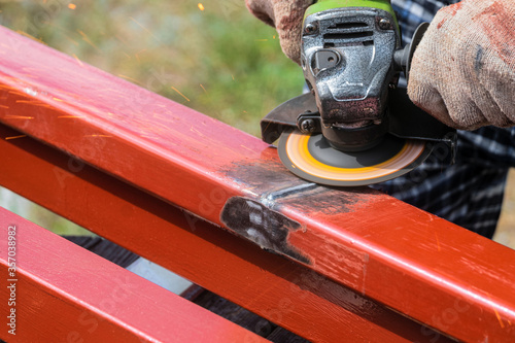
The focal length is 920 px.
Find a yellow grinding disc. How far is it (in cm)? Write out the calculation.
Pixel: (348, 163)
Edges: (280, 158), (422, 161)
Apparent span = √((422 − 280)² + (161 − 158)²) = 142 px
Actual span ≈ 11.5 cm
Distance = focal length × actual span / apparent span = 920 × 11.5 / 142 = 74.5 cm
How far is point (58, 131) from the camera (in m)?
0.732
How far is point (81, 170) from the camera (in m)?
0.758
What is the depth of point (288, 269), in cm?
68.5
